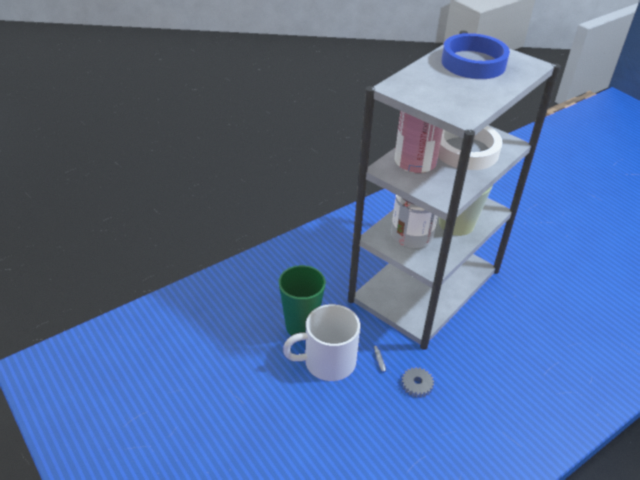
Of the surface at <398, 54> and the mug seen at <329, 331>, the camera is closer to the mug seen at <329, 331>.
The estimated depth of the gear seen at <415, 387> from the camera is 102.0 cm.
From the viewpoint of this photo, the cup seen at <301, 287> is 109.5 cm away.
